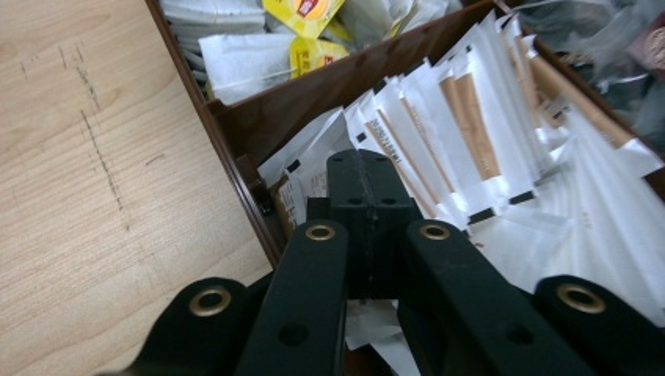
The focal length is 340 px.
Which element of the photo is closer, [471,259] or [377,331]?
[471,259]

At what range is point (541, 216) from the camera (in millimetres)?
106

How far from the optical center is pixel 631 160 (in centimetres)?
11.3

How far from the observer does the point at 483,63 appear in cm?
13.1

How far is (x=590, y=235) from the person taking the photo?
0.101m

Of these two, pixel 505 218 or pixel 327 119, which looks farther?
pixel 327 119

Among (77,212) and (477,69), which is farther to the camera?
(77,212)

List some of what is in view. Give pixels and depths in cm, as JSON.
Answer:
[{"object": "brown tray", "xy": [314, 94], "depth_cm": 13.4}, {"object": "sugar sachets", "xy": [471, 118], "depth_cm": 12.5}]

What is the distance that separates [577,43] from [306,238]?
133 mm

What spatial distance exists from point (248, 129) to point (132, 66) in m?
0.111

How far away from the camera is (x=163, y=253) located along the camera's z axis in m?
0.148

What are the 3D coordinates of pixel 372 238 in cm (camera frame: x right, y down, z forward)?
(1.0, 1.3, 8.6)

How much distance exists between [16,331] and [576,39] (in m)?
0.250

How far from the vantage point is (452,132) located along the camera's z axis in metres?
0.125

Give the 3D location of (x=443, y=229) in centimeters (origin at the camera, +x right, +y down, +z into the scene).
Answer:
(2.6, 1.0, 8.0)

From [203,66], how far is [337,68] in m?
0.057

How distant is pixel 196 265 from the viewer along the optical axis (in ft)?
0.481

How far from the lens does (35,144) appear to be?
6.62 inches
